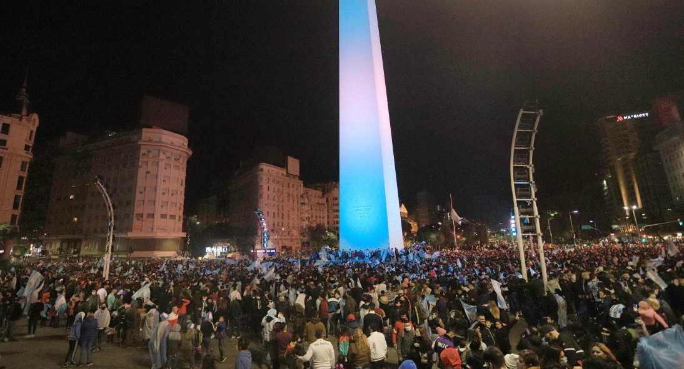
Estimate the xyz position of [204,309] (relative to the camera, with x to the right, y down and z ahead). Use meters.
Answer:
(-4.62, 4.21, 11.73)

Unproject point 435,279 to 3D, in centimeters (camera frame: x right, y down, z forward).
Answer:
(400, 406, 1488)

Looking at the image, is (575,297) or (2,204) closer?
(575,297)

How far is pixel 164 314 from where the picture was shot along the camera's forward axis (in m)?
9.38

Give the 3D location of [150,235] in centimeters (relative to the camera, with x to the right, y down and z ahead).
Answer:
(-3872, 1026, 7056)

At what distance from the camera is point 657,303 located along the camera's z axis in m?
6.61

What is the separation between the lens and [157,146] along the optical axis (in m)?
75.4

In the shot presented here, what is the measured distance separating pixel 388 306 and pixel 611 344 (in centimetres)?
554

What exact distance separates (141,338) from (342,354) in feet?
25.6

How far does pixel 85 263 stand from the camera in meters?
42.0

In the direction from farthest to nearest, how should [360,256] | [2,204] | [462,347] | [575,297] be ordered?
[2,204] > [360,256] > [575,297] > [462,347]

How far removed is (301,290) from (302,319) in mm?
3939

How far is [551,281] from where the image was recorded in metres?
12.3

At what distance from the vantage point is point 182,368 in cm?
904

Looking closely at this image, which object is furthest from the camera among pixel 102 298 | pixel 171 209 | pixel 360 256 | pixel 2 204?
pixel 171 209

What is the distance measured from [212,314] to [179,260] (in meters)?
36.4

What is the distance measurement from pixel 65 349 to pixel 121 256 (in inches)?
2659

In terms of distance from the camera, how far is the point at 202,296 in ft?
41.0

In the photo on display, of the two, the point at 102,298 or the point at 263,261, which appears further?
the point at 263,261

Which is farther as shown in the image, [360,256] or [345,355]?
[360,256]

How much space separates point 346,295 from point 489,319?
4.20m

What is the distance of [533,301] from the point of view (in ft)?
35.9

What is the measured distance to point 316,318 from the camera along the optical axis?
316 inches
